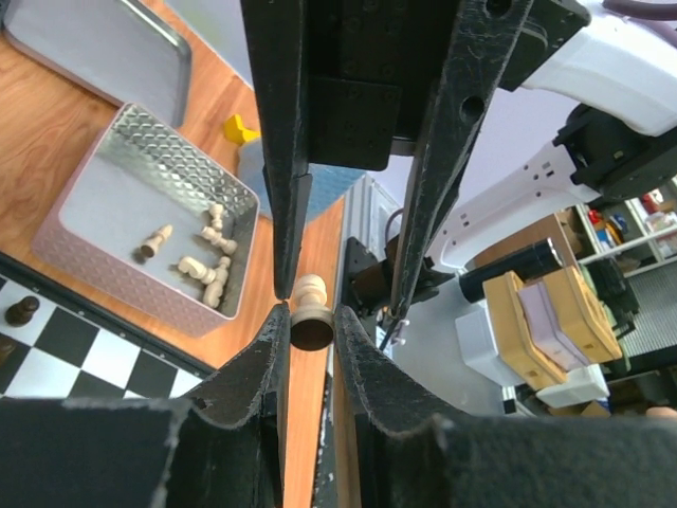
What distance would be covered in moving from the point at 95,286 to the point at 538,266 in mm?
811

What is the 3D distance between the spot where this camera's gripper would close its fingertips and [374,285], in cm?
50.2

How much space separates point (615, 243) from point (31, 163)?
471.6 centimetres

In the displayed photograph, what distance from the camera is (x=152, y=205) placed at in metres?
0.45

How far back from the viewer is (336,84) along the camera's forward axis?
0.18 meters

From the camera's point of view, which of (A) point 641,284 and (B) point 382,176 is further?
(A) point 641,284

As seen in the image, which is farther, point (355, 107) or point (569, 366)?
point (569, 366)

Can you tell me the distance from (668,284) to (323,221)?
448.1 cm

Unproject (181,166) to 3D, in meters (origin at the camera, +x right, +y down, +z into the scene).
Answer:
(-0.171, -0.095, 0.491)

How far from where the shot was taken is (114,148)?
44.6cm

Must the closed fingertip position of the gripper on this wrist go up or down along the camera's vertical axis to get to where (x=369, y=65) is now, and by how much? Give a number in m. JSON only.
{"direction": "up", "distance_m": 0.091}

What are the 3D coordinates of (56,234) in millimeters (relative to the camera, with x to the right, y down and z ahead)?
(-208, -14, 326)

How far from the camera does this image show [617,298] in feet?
13.25

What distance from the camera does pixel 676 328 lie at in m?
3.99

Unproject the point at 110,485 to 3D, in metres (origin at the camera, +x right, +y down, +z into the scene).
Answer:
(-0.015, 0.016, 0.030)

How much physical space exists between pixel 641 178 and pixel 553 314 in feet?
1.45

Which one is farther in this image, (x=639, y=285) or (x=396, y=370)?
(x=639, y=285)

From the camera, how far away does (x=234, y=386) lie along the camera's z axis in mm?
80

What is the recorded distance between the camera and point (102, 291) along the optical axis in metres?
0.38

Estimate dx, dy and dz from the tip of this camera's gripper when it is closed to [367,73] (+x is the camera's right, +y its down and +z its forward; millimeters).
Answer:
(19, -89, 30)

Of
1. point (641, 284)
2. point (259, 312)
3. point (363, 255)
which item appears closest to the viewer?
point (259, 312)

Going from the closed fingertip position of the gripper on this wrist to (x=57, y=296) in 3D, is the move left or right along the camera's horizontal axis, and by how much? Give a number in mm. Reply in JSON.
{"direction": "left", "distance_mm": 199}

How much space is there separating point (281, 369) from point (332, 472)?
45.4cm

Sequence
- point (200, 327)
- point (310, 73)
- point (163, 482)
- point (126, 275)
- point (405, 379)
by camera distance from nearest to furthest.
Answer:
point (163, 482), point (405, 379), point (310, 73), point (126, 275), point (200, 327)

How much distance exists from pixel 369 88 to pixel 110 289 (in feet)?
0.96

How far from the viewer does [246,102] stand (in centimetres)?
68.0

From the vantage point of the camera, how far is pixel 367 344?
4.18 inches
